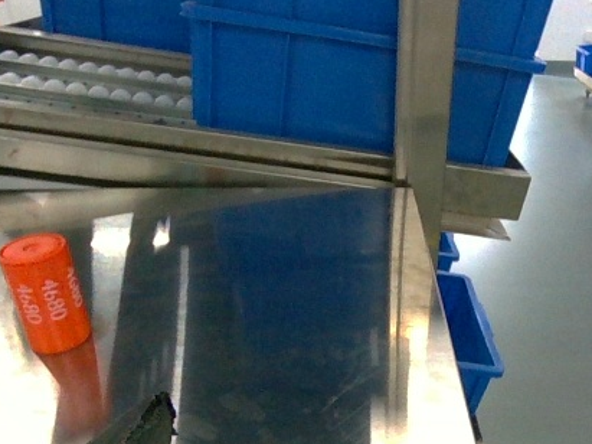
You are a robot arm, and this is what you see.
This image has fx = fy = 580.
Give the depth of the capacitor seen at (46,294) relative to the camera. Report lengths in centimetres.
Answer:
Somewhere near 42.1 cm.
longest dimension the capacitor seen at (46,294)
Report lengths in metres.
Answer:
Looks like 0.093 m.
